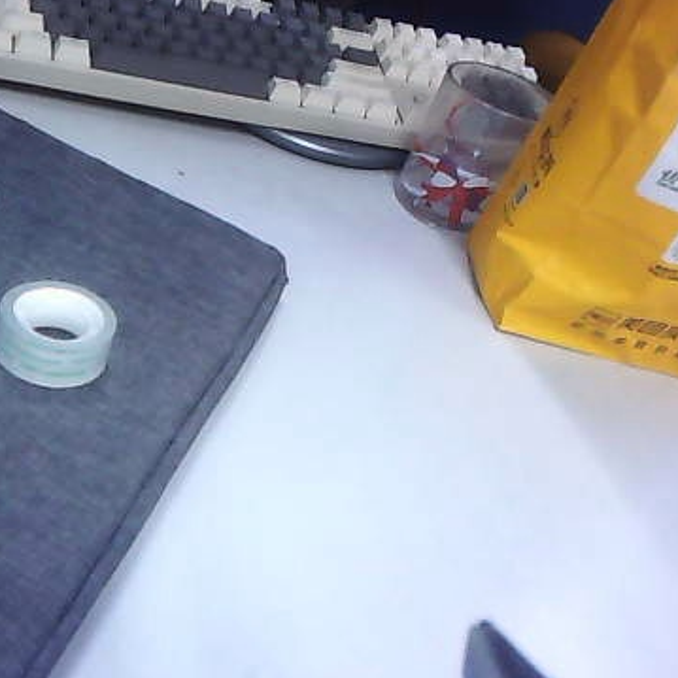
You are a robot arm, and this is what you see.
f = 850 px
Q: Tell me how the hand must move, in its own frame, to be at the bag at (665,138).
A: 21.6 centimetres to the right; 5.5 centimetres down; 32.5 centimetres forward.
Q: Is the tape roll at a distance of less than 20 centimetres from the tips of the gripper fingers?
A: No.
